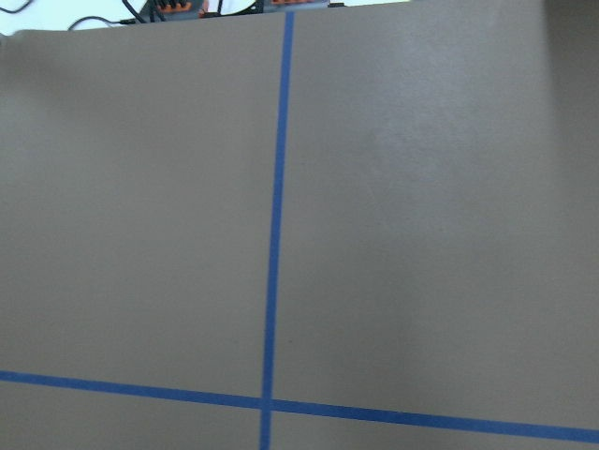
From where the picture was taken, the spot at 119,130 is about 51.9 cm away.
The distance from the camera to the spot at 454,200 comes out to 40.4 cm.
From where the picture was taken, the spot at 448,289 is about 39.0 cm away.
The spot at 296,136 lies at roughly 45.8 cm from the camera.
